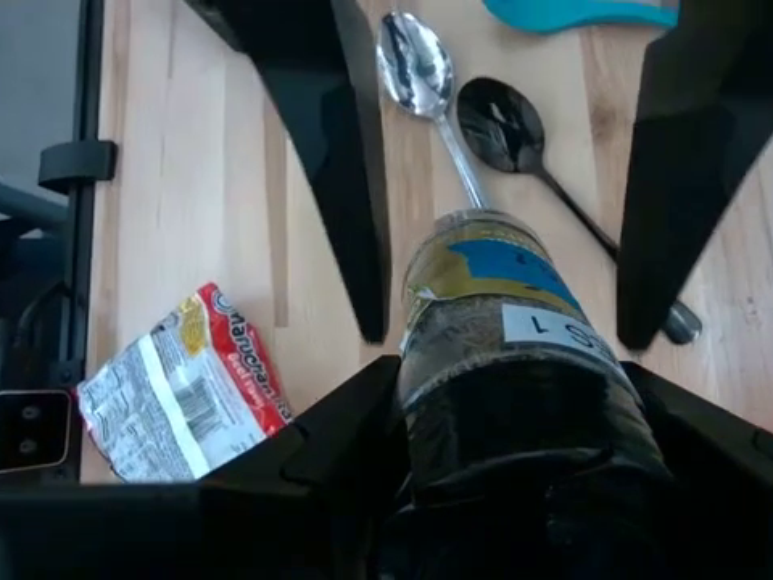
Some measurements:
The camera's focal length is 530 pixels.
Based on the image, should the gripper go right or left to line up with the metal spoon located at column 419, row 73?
left

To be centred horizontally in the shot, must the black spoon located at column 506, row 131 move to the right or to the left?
left

